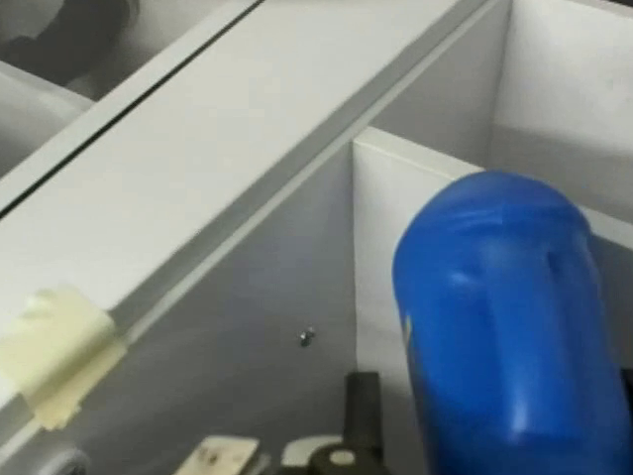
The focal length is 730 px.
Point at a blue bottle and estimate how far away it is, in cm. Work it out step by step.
Pixel: (527, 431)
Endpoints: (416, 400), (613, 358)
Span in the image = sqrt((613 - 416)^2 + (400 - 358)^2) = 201 px
Actual span ≈ 4.4 cm
Depth = focal length * actual span / span in the image = 730 * 4.4 / 201 = 16.0 cm
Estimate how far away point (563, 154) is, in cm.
31.9
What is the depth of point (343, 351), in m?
0.293
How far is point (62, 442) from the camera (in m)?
0.168
